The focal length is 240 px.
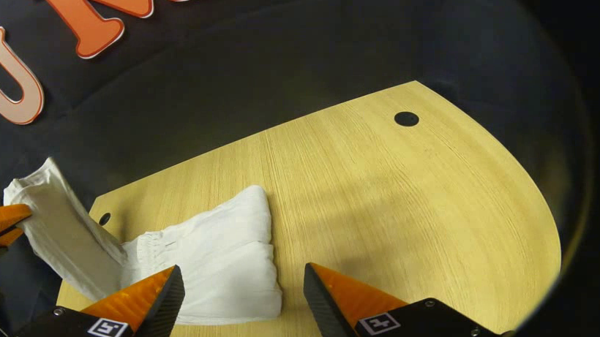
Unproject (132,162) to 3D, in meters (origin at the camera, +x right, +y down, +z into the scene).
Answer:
(-0.466, -0.020, 0.537)

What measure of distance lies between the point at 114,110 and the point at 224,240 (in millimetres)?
419

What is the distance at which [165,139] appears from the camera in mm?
510

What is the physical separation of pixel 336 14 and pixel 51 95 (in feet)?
2.157

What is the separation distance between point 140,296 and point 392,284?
0.287m

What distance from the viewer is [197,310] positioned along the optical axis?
0.237m

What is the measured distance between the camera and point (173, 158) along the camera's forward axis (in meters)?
0.574

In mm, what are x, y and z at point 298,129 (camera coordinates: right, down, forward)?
(-2, -103, 548)

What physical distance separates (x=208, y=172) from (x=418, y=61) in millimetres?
629

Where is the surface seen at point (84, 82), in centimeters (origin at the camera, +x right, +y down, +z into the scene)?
(-43.3, -21.7, 30.1)

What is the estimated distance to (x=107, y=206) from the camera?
586mm

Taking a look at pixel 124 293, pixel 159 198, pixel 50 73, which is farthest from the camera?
pixel 159 198

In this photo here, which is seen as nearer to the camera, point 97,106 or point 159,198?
point 97,106

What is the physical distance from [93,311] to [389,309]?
0.456ft

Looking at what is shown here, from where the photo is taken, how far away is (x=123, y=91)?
363mm

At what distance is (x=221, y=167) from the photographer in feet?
1.769

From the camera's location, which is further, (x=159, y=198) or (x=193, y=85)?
(x=159, y=198)

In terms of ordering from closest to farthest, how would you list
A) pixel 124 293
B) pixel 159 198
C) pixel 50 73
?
pixel 124 293
pixel 50 73
pixel 159 198

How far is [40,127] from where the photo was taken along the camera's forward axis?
0.315 meters

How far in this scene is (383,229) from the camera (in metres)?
0.321

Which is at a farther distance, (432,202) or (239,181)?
(239,181)

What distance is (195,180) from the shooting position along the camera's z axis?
1.750 ft

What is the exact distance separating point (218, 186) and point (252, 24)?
39.1 centimetres
